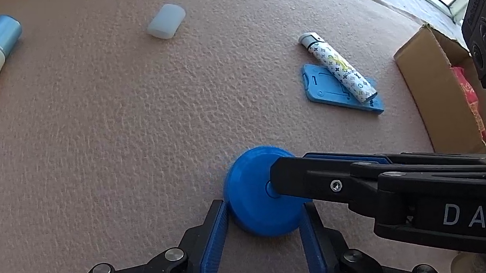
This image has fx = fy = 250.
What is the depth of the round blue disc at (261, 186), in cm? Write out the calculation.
Actual size: about 4.8 cm
Endpoints: (248, 149), (280, 235)
Size in the image = sqrt((280 - 248)^2 + (235 - 149)^2) = 92 px
Distance from the camera = focal length * actual size / size in the image = 250 * 4.8 / 92 = 13.0 cm
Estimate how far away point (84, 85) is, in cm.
12.8
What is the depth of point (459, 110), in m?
0.189
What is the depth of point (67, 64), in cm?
12.8
